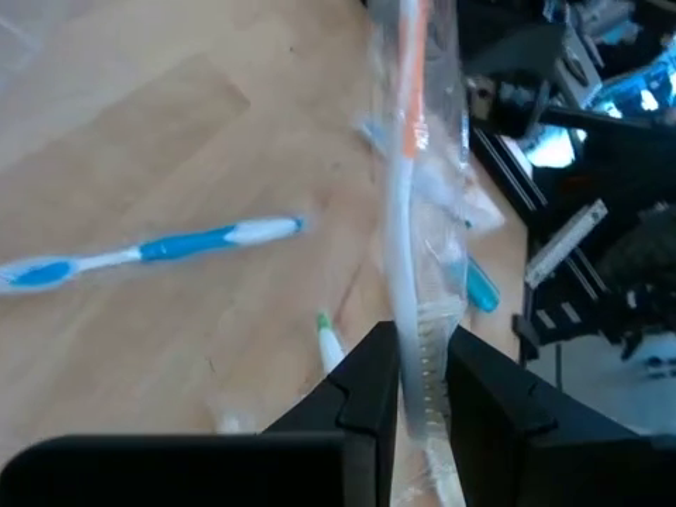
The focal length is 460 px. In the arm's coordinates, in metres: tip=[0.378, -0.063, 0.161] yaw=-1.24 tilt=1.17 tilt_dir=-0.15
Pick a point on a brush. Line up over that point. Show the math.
Brush: at (410, 211)
Going straight down, the gripper lands at: (414, 337)
Offset right in the image: about -0.012 m
Offset up in the image: about 0.026 m
Image right, in the arm's axes = (cos(yaw), sin(yaw)) = (cos(-1.24), sin(-1.24)) = (0.325, -0.946)
Image up, in the arm's axes = (-sin(yaw), cos(yaw)) = (0.946, 0.325)
Move = offset right * image right + offset up * image up = -0.012 * (0.325, -0.946) + 0.026 * (0.946, 0.325) = (0.021, 0.020) m
New position = tip + move = (0.378, -0.063) + (0.021, 0.020) = (0.399, -0.043) m
Length of the move = sqrt(0.021^2 + 0.020^2) = 0.029 m
Lined up before moving (within 0.02 m)? 0.029 >= 0.02, so no
